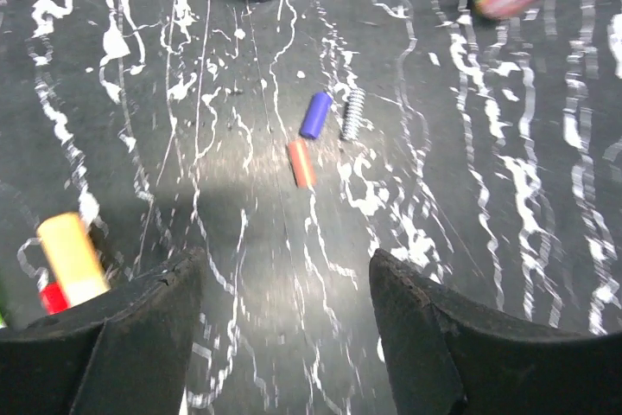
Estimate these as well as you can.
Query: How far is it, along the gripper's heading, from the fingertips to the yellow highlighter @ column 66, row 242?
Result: approximately 4.5 cm
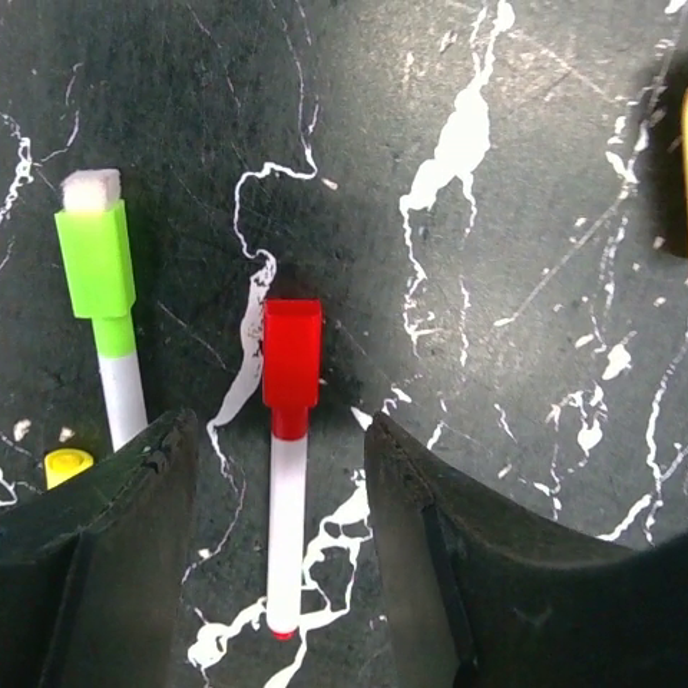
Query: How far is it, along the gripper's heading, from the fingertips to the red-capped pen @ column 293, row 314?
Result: approximately 1.3 cm
